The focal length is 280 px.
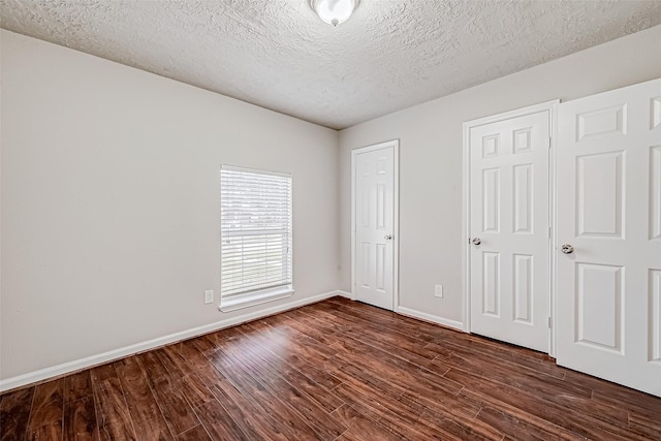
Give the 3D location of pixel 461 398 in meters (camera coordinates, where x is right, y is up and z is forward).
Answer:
(0.88, -1.19, 1.87)

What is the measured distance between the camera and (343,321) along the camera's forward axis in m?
3.26

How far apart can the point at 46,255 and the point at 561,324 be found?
4.09m

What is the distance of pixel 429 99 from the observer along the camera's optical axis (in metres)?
3.21

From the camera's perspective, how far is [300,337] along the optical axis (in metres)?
2.84

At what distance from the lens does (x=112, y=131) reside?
241 centimetres

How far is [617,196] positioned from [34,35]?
4435 millimetres

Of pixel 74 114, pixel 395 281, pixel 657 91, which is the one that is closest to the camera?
pixel 657 91

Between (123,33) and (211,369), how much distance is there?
265 centimetres

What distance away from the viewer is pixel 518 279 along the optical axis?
103 inches

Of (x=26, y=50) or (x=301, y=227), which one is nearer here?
(x=26, y=50)

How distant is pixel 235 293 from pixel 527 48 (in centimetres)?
363

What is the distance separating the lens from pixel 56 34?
2.06 metres

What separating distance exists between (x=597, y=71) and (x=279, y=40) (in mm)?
2532

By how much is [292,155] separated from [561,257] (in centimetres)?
304

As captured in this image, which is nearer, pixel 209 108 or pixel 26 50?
pixel 26 50

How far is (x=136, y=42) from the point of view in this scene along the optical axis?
2.16 meters

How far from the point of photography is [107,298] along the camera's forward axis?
2.39 m

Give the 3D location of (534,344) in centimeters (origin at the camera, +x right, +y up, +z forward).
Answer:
(185, -112, 252)

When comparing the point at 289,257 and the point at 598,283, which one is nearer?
the point at 598,283

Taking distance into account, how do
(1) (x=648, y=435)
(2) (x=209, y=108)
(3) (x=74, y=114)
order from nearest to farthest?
(1) (x=648, y=435) < (3) (x=74, y=114) < (2) (x=209, y=108)

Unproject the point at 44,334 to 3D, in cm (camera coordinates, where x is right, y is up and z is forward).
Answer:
(-218, -87, 213)

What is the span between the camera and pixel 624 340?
1987 mm
